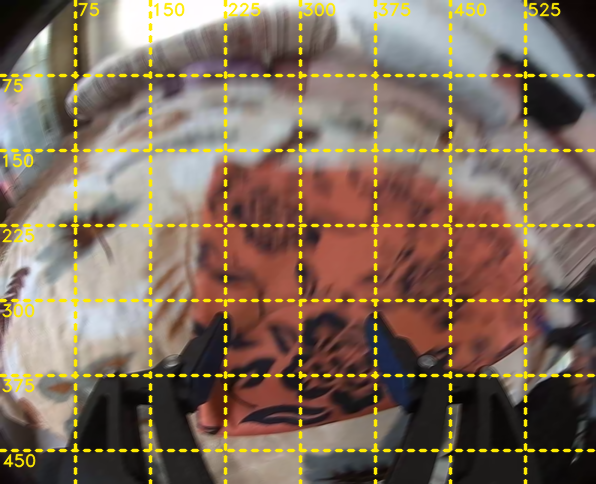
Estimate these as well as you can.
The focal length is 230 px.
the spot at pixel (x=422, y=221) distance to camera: 0.231 meters
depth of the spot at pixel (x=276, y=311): 0.148 meters
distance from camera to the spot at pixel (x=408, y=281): 0.177 meters
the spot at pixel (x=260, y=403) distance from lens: 0.110 meters
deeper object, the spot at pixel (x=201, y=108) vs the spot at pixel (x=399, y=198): the spot at pixel (x=201, y=108)
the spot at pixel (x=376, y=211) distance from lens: 0.226 meters
